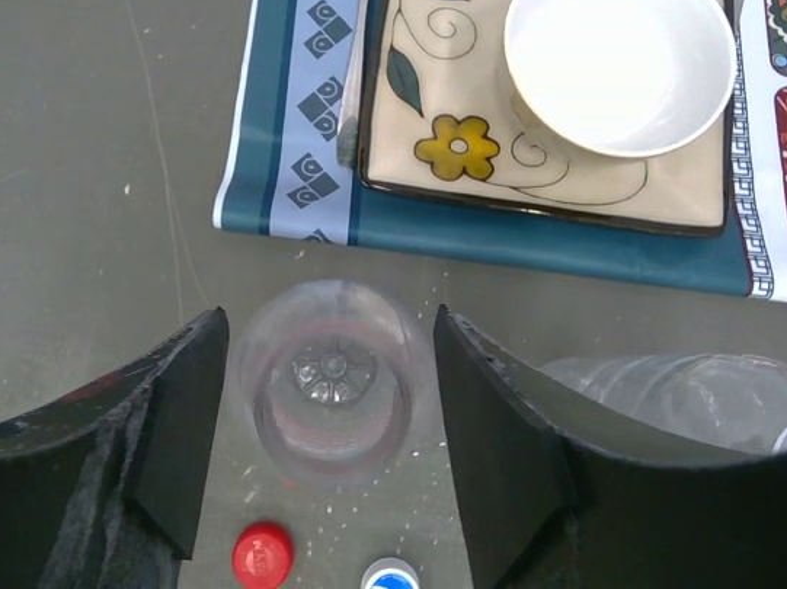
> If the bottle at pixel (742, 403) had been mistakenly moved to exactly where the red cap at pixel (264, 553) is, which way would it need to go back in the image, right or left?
right
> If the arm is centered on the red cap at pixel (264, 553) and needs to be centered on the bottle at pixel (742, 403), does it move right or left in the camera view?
right
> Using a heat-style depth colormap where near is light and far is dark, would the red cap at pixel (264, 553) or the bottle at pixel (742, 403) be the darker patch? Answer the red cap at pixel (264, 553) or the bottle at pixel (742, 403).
the red cap
